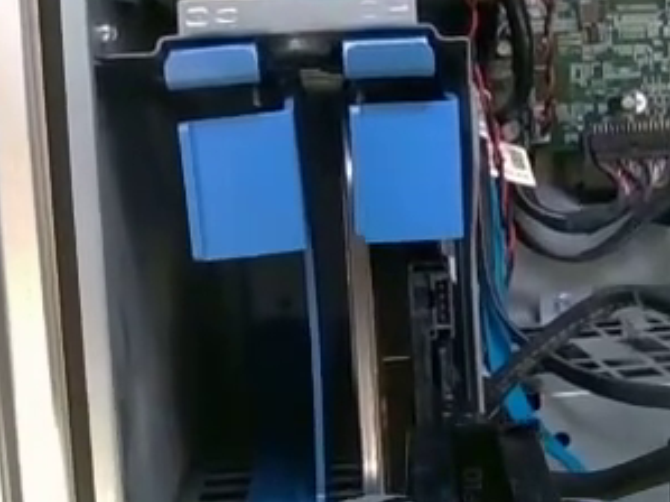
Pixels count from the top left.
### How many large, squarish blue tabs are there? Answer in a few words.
Two large tabs

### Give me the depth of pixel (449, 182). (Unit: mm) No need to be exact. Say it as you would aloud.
One hundred sixty-six millimetres

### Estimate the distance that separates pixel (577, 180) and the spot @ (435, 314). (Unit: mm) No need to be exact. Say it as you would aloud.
One hundred fifty-four millimetres

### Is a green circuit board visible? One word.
Yes

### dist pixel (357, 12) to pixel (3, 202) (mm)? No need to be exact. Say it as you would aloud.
One hundred ninety-five millimetres

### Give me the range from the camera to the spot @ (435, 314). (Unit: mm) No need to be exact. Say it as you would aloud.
One hundred seventy-four millimetres

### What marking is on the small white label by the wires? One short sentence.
It has a dark, square code printed on it.

